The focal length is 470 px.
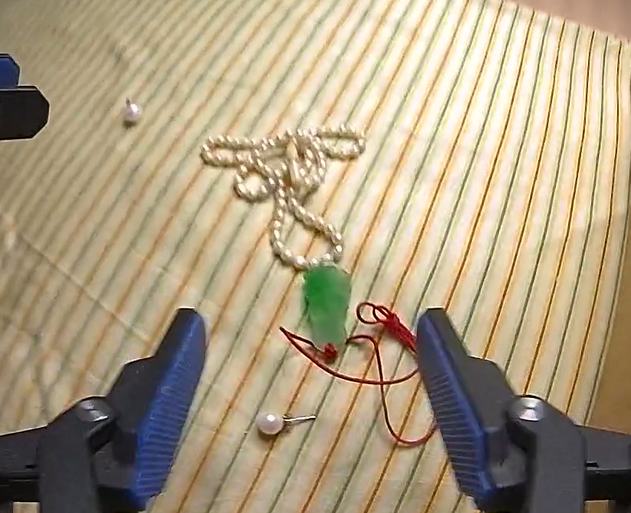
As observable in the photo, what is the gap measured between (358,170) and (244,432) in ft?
0.357

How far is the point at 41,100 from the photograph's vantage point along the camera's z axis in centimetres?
13.8

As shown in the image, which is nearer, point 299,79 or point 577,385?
point 577,385

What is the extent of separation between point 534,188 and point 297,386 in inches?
4.76

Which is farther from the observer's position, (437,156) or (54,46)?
(54,46)

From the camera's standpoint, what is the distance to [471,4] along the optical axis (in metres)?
0.219

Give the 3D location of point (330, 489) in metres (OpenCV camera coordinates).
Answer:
(0.005, 0.078, 0.144)

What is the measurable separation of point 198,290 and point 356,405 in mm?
70

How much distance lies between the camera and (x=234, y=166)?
0.624ft

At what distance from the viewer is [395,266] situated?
0.559 feet

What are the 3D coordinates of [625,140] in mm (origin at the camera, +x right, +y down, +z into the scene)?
(148, -50, 185)

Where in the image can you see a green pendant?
[325,297]

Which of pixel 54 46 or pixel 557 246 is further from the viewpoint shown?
pixel 54 46

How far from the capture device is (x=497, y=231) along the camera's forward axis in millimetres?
172

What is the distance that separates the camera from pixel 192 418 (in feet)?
0.508

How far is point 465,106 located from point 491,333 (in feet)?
0.328

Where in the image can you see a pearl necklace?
(290, 169)

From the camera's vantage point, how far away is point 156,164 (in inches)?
7.57

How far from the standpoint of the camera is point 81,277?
0.573ft
